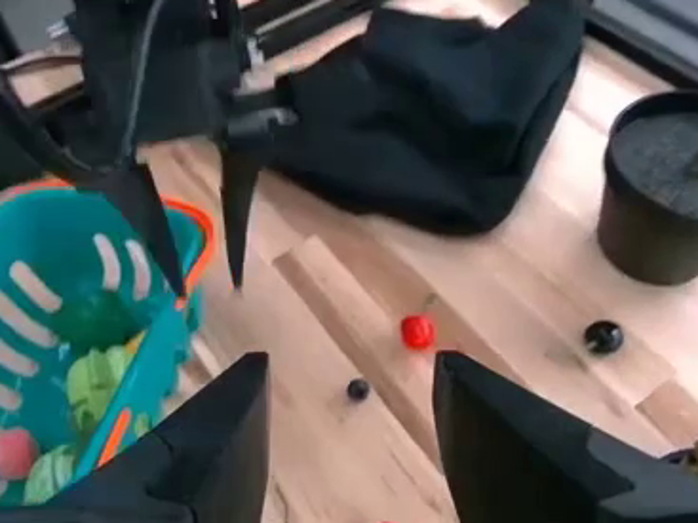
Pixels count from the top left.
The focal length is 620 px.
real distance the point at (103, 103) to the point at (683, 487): 206 mm
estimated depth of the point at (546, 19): 612 mm
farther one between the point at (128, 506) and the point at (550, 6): the point at (550, 6)
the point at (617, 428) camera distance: 414 mm
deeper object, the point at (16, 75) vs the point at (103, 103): the point at (16, 75)
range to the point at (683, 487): 63 mm
